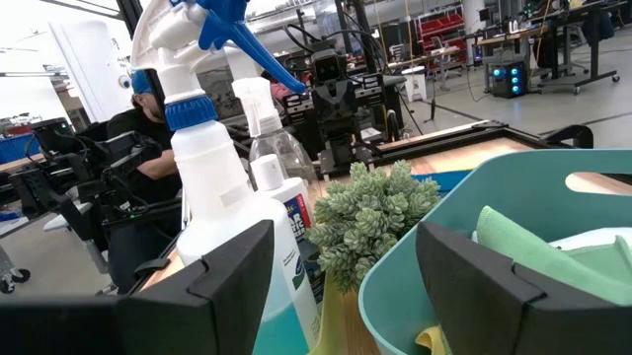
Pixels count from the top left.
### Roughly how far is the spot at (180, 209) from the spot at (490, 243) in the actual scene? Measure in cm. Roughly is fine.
75 cm.

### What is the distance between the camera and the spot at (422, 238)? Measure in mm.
100 mm.

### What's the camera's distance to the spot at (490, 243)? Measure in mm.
237 mm.

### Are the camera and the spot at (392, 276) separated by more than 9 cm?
Yep.

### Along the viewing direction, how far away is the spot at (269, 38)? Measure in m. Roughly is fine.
5.15 m.

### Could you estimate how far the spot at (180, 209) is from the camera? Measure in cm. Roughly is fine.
82 cm.

